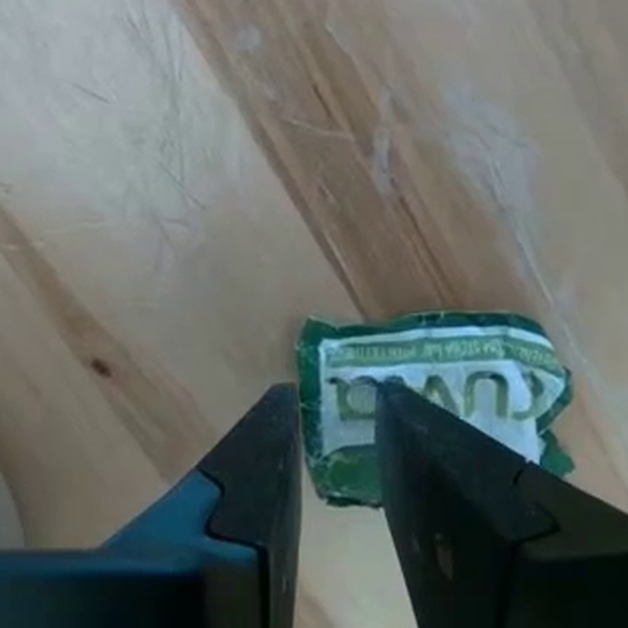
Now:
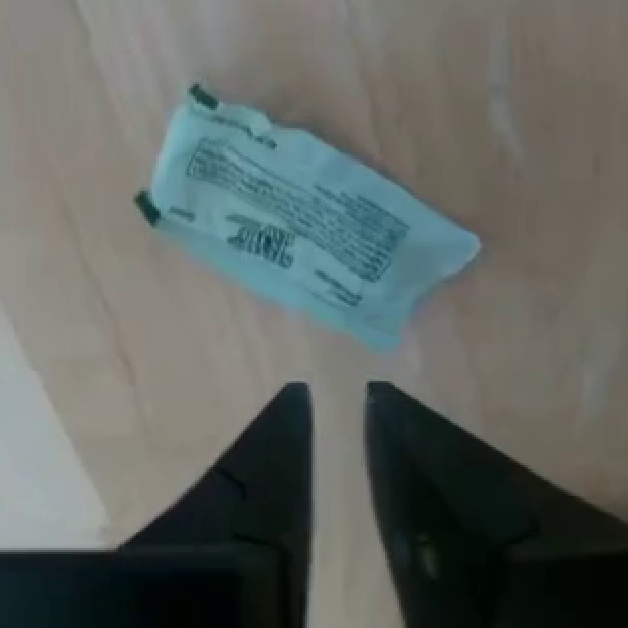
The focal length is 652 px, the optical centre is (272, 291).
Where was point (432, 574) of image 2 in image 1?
on the gripper
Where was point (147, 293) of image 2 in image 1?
out of view
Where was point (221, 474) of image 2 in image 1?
on the gripper
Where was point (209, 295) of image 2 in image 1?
out of view
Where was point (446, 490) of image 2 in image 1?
on the gripper
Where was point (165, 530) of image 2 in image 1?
on the gripper
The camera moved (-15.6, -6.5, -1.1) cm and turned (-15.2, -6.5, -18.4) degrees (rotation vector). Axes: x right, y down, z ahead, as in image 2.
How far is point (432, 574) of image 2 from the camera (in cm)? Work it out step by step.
In image 1: it moves with the camera, so can't triangulate
Estimated depth ≈ 7.4 cm
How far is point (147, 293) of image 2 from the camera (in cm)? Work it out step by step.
In image 1: out of view, so can't triangulate
Estimated depth ≈ 14.3 cm
